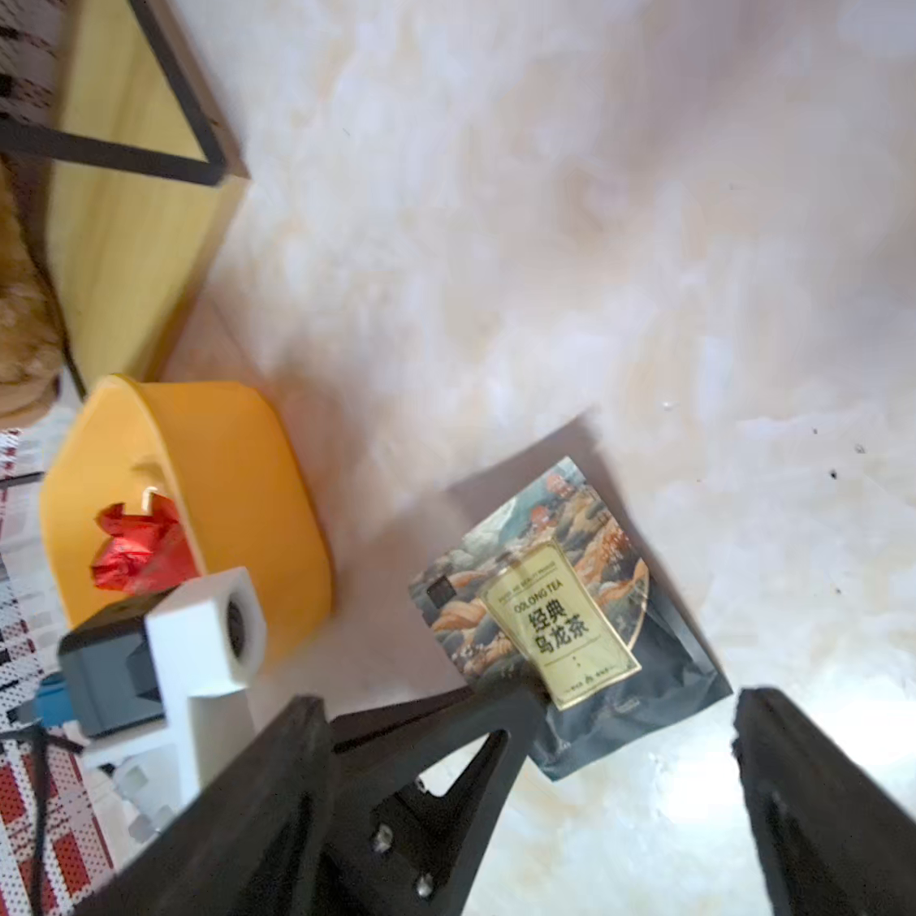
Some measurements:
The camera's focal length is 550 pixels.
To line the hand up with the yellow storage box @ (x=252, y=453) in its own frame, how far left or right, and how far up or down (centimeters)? Left: 13.6 cm; down: 4.1 cm
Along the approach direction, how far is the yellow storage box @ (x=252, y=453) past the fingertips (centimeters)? ~16.8 cm
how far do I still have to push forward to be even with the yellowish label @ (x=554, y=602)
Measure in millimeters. ~89 mm
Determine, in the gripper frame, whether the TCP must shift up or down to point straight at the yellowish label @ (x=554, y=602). Down
